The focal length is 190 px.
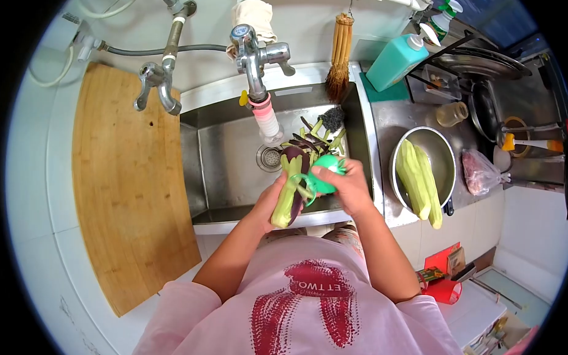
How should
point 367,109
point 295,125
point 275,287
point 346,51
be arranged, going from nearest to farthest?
point 275,287 → point 346,51 → point 367,109 → point 295,125

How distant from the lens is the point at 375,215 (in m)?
0.277

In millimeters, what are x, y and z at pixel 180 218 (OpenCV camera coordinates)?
(-301, 118, 479)

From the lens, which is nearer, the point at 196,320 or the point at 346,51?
the point at 196,320

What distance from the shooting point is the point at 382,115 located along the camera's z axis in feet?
1.538

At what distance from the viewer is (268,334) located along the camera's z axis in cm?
15.2

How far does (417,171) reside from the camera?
15.12 inches

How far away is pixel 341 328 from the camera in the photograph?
0.164 meters

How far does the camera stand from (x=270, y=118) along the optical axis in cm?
26.2

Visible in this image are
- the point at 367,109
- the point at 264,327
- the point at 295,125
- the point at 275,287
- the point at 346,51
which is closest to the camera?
the point at 264,327

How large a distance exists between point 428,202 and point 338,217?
248 millimetres

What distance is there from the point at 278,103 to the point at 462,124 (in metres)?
0.734

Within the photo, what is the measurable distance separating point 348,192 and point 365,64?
1.466 feet

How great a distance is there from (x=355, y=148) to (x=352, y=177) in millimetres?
388

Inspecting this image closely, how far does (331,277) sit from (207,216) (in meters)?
0.584

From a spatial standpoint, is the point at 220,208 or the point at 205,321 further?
the point at 220,208

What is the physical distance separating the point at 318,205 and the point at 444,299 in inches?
52.80

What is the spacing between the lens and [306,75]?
48.7 centimetres

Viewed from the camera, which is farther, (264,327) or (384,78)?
(384,78)

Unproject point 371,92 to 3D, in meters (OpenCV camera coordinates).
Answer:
(0.250, -0.247, 0.465)

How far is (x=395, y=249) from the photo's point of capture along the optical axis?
255mm

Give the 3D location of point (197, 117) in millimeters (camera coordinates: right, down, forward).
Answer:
(-359, -244, 692)

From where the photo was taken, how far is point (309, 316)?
0.192 meters
